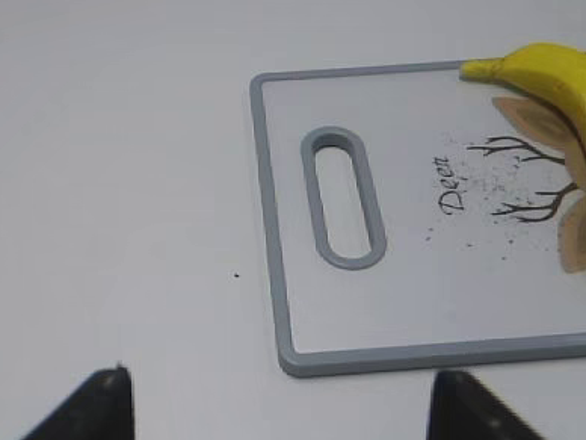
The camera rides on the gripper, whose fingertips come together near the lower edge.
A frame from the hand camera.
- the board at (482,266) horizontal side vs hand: Right.
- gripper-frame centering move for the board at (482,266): Right: 4.5 inches / down: 3.5 inches.
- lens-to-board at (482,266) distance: 15.9 inches.
